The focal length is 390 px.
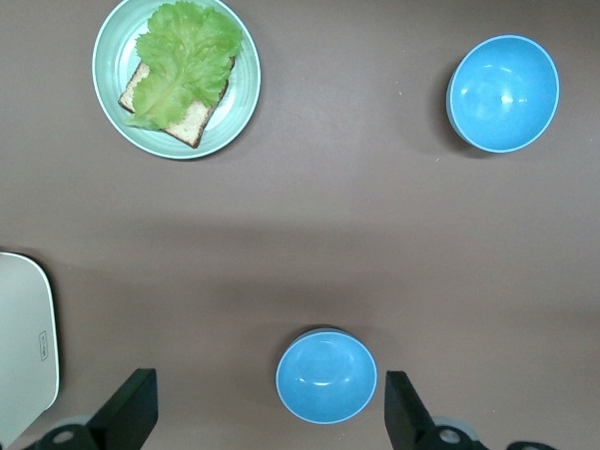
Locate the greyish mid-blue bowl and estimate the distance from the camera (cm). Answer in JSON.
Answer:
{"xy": [327, 377], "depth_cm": 55.6}

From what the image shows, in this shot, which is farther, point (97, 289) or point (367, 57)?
point (97, 289)

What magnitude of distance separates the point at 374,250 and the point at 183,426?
0.389m

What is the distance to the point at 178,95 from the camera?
46.5 centimetres

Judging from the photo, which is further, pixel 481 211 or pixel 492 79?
pixel 481 211

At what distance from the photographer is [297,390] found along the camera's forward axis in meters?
0.542

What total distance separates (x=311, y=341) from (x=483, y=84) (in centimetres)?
41.5

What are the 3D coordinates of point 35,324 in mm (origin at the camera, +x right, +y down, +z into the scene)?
(-336, 127, 482)

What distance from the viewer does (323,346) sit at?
1.805 ft

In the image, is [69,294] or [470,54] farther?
[69,294]

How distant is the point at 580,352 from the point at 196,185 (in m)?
0.620

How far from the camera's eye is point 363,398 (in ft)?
1.731

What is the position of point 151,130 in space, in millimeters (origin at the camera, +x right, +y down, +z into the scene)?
(-189, -120, 491)

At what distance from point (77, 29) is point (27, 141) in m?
0.155

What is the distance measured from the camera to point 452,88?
46.3 cm

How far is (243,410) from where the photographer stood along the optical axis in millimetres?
571

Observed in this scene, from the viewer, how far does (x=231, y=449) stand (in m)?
0.582

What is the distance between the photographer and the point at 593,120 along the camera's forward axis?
0.524 meters
